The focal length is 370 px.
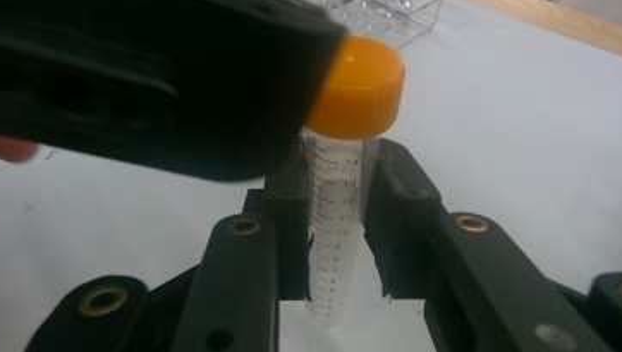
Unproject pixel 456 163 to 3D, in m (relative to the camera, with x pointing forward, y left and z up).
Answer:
(0.228, -0.088, 0.007)

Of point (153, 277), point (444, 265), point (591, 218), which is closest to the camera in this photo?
point (444, 265)

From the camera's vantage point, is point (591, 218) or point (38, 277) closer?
point (38, 277)

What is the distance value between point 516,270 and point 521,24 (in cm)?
34.3

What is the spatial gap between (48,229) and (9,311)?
0.04 m

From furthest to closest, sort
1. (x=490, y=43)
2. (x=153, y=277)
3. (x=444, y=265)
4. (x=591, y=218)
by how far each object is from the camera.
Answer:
(x=490, y=43), (x=591, y=218), (x=153, y=277), (x=444, y=265)

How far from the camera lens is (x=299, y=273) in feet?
0.26

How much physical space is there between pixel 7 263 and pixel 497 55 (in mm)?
353

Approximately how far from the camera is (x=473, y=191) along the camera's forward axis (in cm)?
21.4

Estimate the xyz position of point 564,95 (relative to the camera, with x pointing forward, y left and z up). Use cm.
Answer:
(26.8, -18.3, 5.8)

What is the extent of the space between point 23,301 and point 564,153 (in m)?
0.31

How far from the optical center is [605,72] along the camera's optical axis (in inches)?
11.17

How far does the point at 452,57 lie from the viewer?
297 millimetres

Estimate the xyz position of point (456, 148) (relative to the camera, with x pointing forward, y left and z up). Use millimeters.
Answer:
(235, -91, 17)

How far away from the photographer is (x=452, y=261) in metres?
0.07

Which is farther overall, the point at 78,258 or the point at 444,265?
the point at 78,258

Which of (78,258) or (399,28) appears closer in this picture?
(78,258)

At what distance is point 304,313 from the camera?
0.17 meters

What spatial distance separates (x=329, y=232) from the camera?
8.7 centimetres

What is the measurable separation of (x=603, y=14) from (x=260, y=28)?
2254 millimetres

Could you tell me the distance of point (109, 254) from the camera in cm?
18.9

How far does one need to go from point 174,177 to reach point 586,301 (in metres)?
0.20

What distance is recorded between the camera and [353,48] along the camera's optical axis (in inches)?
2.49
